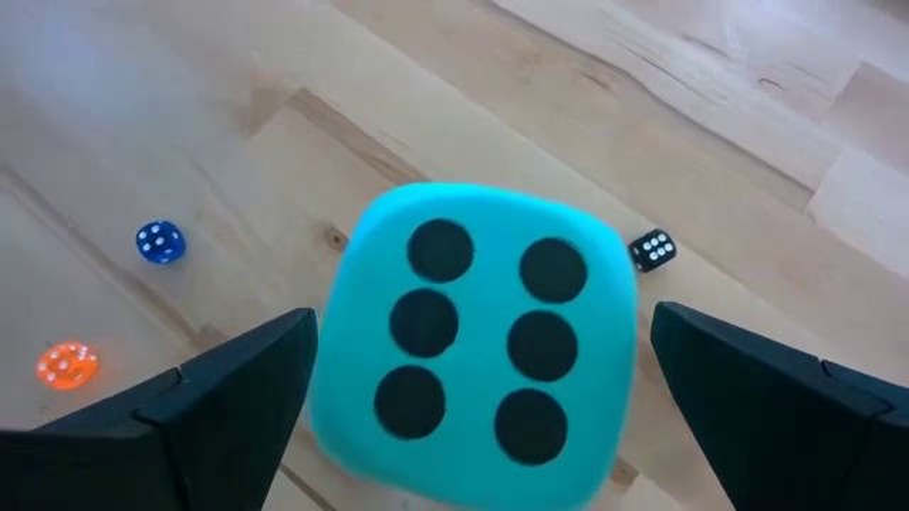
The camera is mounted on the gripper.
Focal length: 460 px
The depth of the teal die at (476, 341) is 108 millimetres.
Lining my fingers up with the teal die at (476, 341) takes a sideways move of 5 millimetres to the left.
